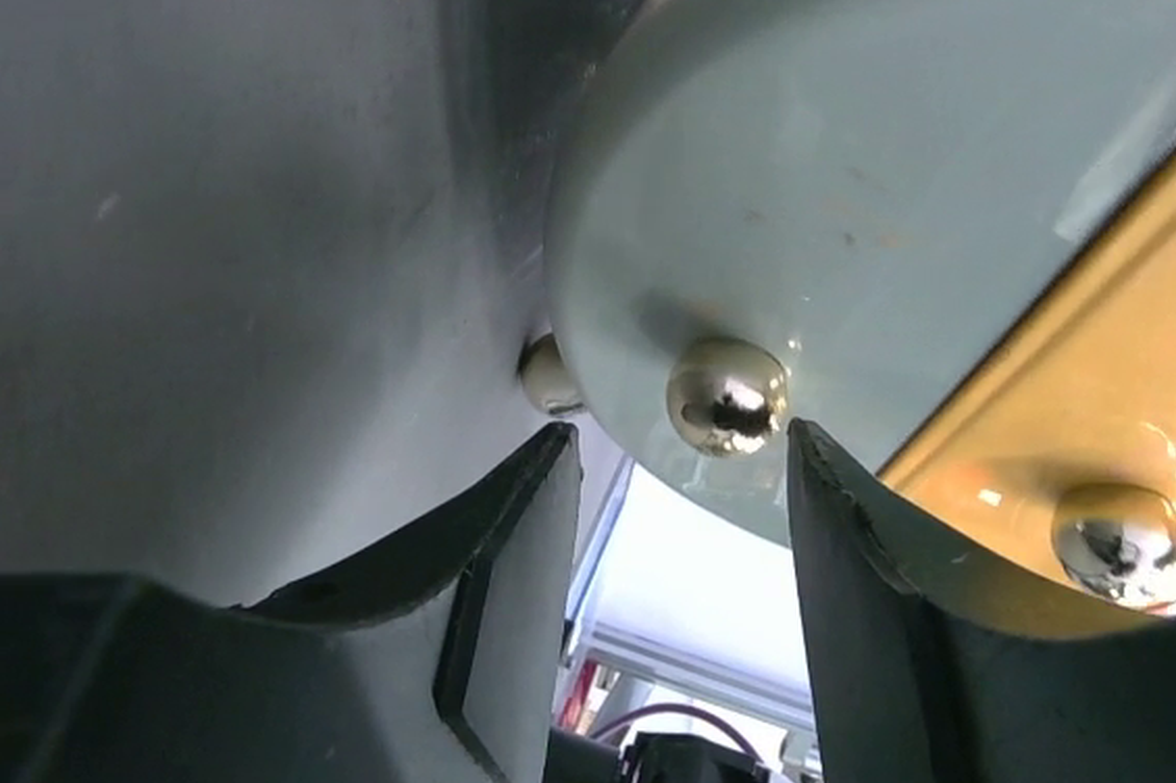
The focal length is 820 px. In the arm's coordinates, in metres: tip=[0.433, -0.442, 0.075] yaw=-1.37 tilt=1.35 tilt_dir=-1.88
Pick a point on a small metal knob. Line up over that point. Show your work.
Small metal knob: at (727, 384)
Spot straight below the gripper: (679, 437)
Gap right in the image: about 0.011 m
Gap up in the image: about 0.003 m
Image right, in the arm's axes = (cos(yaw), sin(yaw)) = (cos(-1.37), sin(-1.37)) = (0.199, -0.980)
Image up, in the arm's axes = (-sin(yaw), cos(yaw)) = (0.980, 0.199)
Move = gap right * image right + gap up * image up = 0.011 * (0.199, -0.980) + 0.003 * (0.980, 0.199) = (0.005, -0.010) m
Goal = tip + move = (0.433, -0.442) + (0.005, -0.010) = (0.438, -0.452) m
Length of the move = sqrt(0.005^2 + (-0.010)^2) = 0.011 m
Lined up already (within 0.02 m)? 0.011 < 0.02, so yes
